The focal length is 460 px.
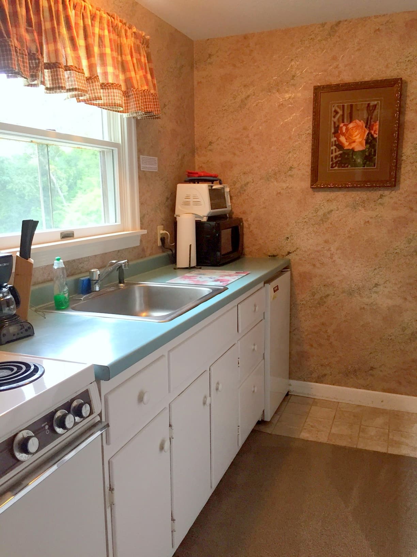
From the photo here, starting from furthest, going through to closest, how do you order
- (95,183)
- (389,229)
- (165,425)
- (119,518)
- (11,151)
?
(389,229), (95,183), (11,151), (165,425), (119,518)

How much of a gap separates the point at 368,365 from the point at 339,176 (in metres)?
1.21

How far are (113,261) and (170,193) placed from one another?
90cm

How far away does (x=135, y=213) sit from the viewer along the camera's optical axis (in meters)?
2.50

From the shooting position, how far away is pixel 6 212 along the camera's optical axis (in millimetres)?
1781

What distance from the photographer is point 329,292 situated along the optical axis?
2959 millimetres

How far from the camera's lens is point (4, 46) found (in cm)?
146

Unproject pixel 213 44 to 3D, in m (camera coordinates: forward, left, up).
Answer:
(2.97, -0.03, 1.51)

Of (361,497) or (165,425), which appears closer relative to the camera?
(165,425)

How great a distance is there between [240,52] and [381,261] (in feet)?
5.21

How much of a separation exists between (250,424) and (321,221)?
1325 millimetres

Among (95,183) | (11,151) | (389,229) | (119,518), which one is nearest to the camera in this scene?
(119,518)

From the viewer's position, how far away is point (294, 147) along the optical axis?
2.89m

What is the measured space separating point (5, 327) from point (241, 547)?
125 centimetres

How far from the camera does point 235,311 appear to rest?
212 centimetres

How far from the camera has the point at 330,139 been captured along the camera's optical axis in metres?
2.77

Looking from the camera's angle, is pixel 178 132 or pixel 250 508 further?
pixel 178 132

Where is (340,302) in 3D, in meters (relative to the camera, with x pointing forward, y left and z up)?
(2.94, -0.85, -0.15)

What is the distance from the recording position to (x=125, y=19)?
226cm

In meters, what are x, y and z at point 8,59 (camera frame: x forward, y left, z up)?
(1.47, 0.64, 0.70)

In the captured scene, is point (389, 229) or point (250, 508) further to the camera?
point (389, 229)

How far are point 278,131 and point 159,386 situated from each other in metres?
2.02

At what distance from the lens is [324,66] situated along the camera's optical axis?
2752 mm
